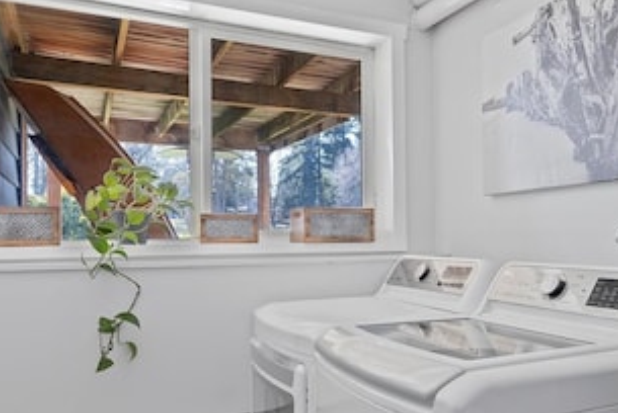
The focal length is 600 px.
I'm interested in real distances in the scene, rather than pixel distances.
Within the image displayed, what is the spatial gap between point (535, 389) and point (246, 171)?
178 cm

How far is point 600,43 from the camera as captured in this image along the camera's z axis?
178 centimetres

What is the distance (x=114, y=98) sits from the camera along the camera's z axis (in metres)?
2.54

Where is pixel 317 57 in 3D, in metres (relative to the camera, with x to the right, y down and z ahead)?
(0.05, -0.67, 2.80)

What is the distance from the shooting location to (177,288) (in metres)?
2.26

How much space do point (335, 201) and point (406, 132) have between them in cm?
45

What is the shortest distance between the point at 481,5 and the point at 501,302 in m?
1.31

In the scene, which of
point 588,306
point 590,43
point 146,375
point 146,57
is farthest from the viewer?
point 146,57

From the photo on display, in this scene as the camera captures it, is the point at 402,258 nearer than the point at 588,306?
No

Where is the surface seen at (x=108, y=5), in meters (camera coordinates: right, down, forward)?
(-0.73, -0.75, 2.47)

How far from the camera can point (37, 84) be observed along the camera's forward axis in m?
2.49

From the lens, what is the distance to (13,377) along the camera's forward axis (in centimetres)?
206

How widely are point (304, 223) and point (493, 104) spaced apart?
0.92 m

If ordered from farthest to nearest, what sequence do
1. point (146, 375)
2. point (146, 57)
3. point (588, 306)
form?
point (146, 57)
point (146, 375)
point (588, 306)

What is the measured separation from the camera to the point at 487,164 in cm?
232

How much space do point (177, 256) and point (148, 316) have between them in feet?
0.76

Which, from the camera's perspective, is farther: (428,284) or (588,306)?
(428,284)

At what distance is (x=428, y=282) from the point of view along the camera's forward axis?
2128 mm

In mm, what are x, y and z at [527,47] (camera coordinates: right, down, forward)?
(798, -580, 2098)

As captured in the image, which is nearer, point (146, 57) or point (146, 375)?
point (146, 375)

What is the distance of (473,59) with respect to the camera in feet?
8.06

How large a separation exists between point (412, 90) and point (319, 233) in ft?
2.59

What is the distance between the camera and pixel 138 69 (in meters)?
2.58
